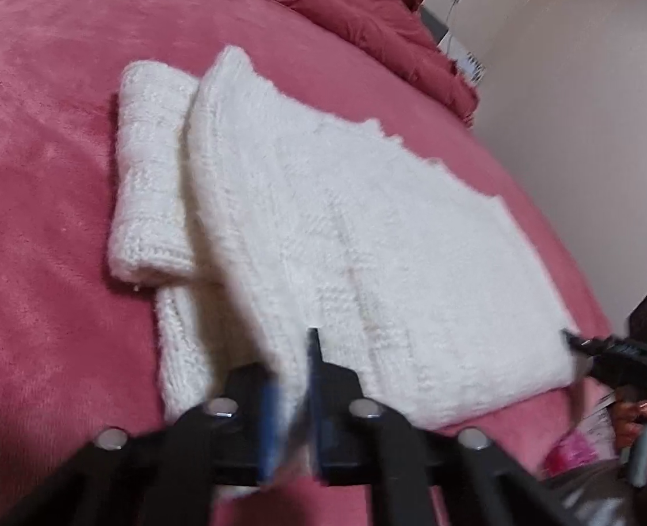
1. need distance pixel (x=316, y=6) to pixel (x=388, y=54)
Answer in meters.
0.330
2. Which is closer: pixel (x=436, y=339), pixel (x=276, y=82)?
pixel (x=436, y=339)
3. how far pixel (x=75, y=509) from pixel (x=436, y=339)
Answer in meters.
0.157
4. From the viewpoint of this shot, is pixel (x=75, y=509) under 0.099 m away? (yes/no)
Yes
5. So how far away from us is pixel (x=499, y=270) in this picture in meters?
0.285
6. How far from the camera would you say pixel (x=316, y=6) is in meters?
0.896
